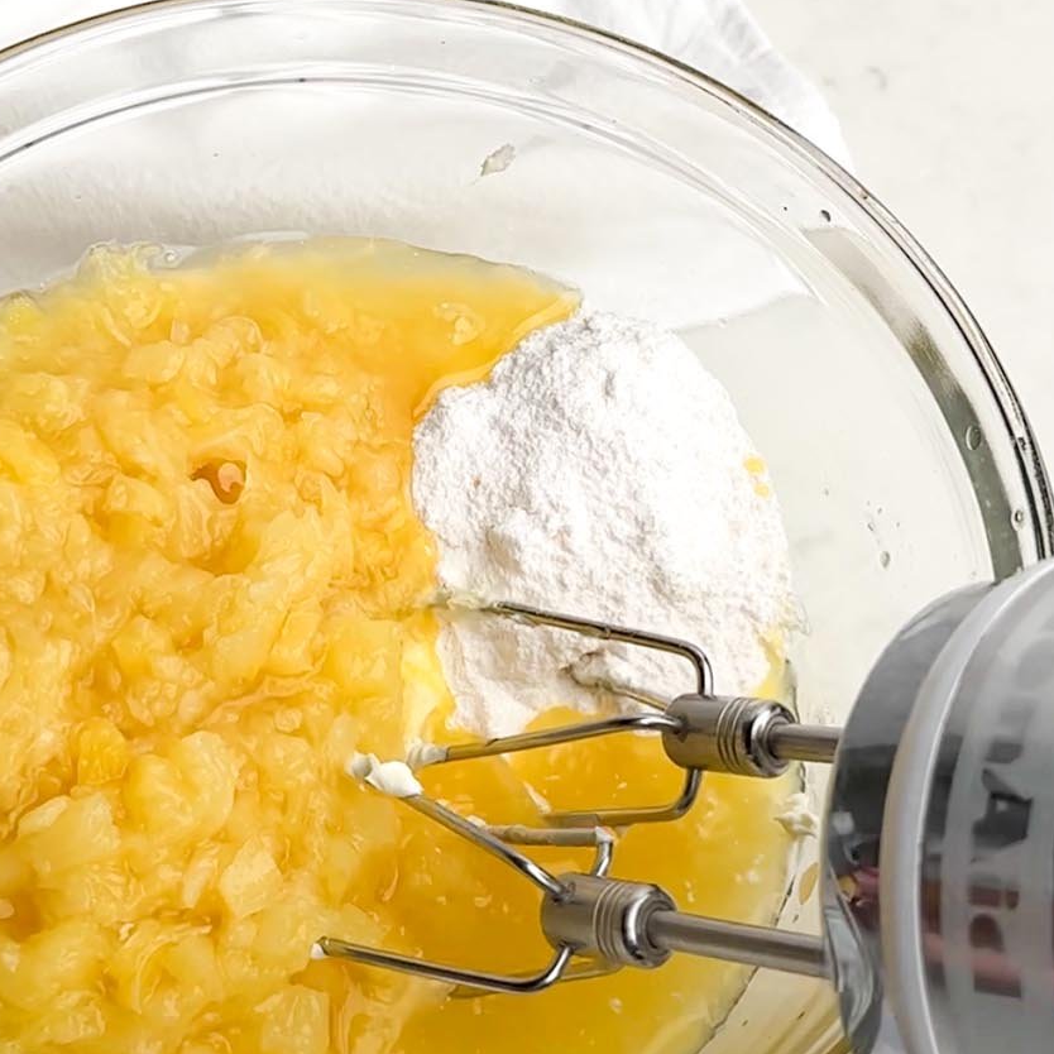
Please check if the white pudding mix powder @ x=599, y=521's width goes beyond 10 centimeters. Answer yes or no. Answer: no
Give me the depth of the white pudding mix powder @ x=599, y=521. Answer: 51.2 centimeters
